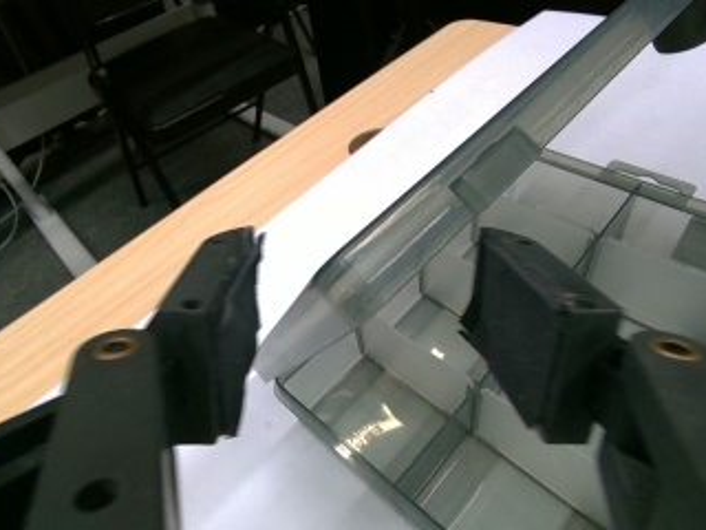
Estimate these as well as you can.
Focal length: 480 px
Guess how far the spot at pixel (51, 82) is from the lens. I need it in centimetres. 126.2
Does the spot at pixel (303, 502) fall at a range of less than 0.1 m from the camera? no
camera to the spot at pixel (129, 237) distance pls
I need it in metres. 1.351
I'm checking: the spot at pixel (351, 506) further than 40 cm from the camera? no
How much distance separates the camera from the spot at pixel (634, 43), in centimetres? 11.8
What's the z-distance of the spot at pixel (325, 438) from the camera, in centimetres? 18.1
